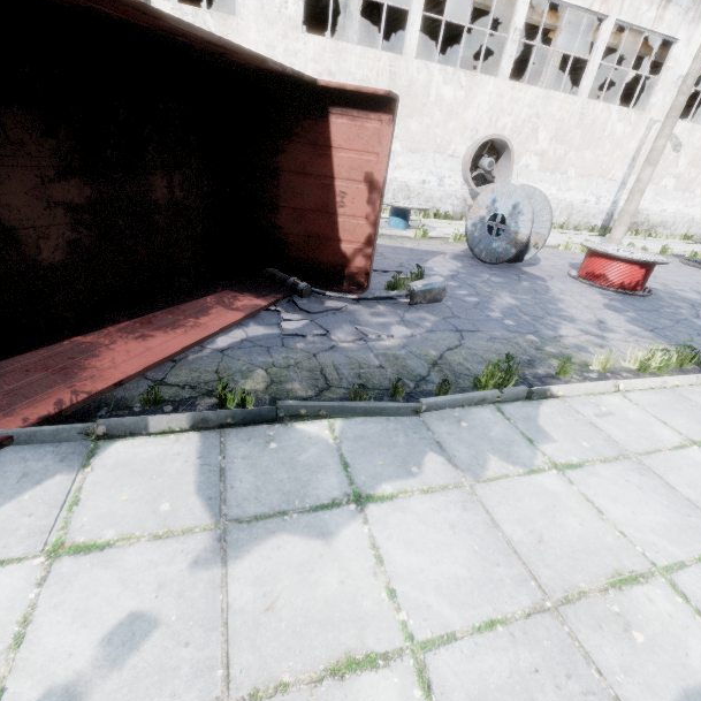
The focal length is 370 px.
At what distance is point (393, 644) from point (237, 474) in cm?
160

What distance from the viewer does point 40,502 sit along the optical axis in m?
2.50

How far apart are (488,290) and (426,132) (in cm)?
974

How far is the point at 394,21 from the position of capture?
2497 centimetres

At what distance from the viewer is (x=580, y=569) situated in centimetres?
258

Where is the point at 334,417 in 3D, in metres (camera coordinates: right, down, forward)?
(-0.16, 0.68, 3.74)

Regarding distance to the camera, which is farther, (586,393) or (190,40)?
(586,393)

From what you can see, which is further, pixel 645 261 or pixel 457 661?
pixel 645 261

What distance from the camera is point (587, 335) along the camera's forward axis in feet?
21.7

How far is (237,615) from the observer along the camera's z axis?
209 cm

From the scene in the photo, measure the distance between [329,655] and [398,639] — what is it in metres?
0.40

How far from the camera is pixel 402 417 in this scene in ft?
12.7

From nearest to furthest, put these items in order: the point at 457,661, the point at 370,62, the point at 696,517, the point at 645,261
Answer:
the point at 457,661 < the point at 696,517 < the point at 645,261 < the point at 370,62

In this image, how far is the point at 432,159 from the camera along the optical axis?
15.3 m

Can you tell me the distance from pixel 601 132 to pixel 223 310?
19.8 meters

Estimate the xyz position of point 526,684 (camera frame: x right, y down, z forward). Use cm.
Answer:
(95, 181, 198)

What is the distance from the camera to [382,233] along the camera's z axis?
12.3 meters

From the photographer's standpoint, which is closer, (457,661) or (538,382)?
(457,661)

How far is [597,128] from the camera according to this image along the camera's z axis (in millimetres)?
16721

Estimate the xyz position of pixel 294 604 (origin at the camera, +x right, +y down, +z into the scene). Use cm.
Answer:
(-34, 152, 217)

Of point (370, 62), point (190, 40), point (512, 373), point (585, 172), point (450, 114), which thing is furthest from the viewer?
point (585, 172)

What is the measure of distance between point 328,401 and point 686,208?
26.5m

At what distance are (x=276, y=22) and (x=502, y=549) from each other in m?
15.3
